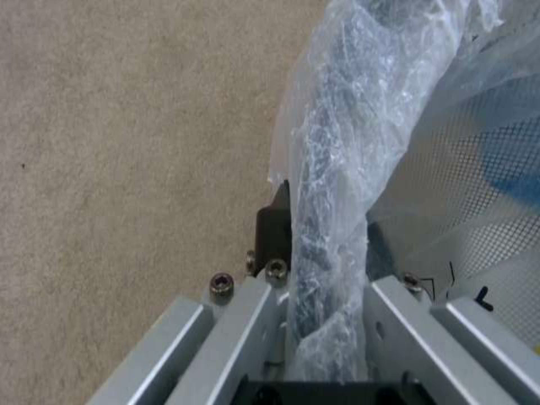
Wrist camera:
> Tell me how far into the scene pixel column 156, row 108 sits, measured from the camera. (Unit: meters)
roughly 0.410 m
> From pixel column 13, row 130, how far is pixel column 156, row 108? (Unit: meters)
roughly 0.199 m
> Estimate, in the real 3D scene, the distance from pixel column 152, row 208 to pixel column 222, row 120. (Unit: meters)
roughly 0.141 m
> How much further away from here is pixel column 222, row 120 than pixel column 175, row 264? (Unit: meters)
roughly 0.058 m
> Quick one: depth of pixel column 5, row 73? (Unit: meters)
roughly 0.411 m
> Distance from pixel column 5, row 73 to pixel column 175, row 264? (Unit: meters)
roughly 0.351 m
